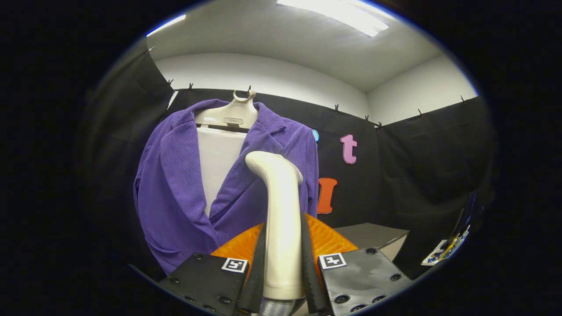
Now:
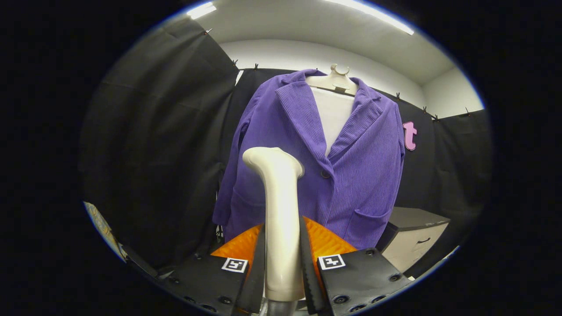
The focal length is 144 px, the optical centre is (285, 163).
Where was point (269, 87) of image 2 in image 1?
[161, 131]
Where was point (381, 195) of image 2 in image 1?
hidden
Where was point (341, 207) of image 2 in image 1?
hidden
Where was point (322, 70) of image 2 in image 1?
[257, 86]
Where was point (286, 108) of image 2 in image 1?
[163, 165]
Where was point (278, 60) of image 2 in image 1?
[215, 77]
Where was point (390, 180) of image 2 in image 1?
hidden
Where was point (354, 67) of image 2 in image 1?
[293, 81]
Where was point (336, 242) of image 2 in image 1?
on the gripper
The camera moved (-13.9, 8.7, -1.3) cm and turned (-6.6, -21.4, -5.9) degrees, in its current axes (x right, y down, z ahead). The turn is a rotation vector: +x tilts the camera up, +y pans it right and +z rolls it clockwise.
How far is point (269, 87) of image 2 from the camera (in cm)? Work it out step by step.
In image 1: (161, 131)
Lens distortion: too large to triangulate
Depth by eye: about 33.1 cm
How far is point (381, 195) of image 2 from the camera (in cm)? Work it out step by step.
In image 1: hidden, so can't triangulate
Depth by eye: about 25.6 cm
